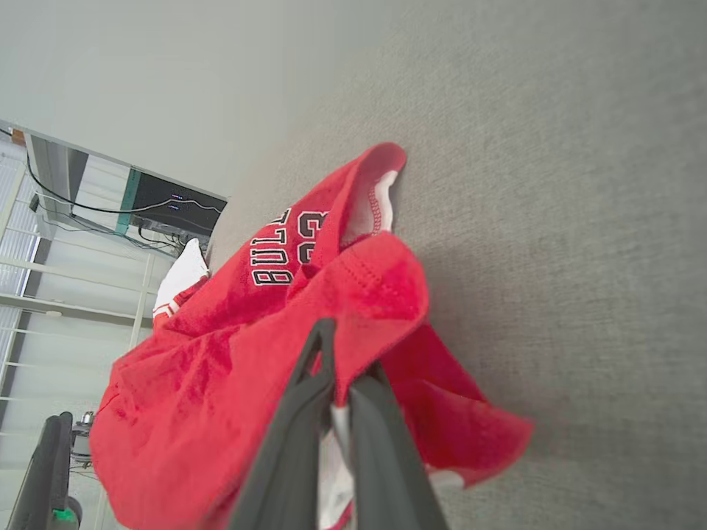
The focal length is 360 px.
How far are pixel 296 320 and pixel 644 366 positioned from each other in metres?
0.104

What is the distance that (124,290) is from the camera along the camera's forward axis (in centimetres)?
211.1

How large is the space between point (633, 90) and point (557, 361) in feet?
0.282

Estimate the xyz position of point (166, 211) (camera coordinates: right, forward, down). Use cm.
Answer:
(-79.1, 147.2, -22.7)

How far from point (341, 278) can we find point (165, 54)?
0.708m

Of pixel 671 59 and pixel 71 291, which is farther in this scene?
pixel 71 291

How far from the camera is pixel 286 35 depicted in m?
0.581

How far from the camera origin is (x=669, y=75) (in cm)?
10.5

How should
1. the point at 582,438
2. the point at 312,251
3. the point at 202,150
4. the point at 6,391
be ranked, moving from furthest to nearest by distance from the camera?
the point at 6,391 → the point at 202,150 → the point at 312,251 → the point at 582,438

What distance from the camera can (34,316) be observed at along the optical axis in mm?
1831

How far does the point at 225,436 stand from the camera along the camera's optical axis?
13.8 cm

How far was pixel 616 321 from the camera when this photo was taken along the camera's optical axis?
99 millimetres

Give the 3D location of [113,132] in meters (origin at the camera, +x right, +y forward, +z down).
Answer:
(-0.566, 0.802, -0.311)

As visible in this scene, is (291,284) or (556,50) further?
(291,284)

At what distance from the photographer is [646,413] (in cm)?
8.9

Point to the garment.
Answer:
[209,369]

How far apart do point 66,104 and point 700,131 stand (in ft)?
3.287

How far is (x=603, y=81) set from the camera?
0.398 feet
